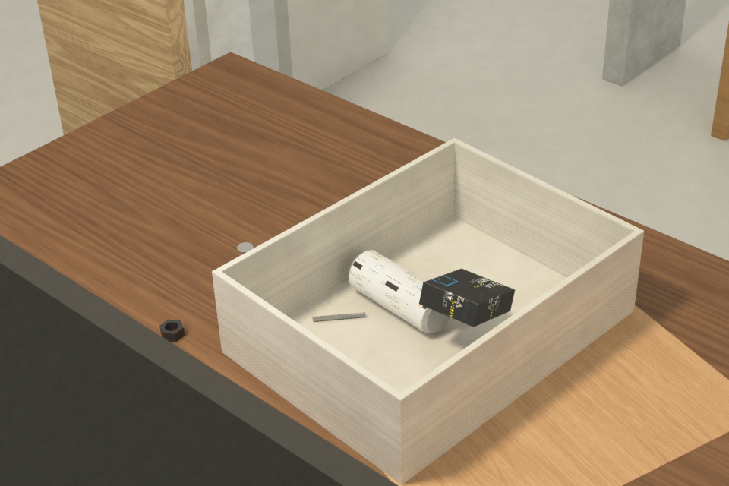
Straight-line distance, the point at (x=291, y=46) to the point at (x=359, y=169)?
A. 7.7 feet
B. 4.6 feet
B
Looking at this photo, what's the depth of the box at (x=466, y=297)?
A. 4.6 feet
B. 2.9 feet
A
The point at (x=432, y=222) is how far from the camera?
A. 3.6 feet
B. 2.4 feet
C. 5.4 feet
C
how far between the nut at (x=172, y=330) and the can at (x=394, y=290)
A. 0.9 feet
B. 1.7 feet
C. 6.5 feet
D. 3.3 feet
A
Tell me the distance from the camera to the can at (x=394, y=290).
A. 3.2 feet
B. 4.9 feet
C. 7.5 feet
B
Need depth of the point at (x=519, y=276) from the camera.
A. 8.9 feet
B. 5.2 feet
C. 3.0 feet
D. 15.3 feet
B
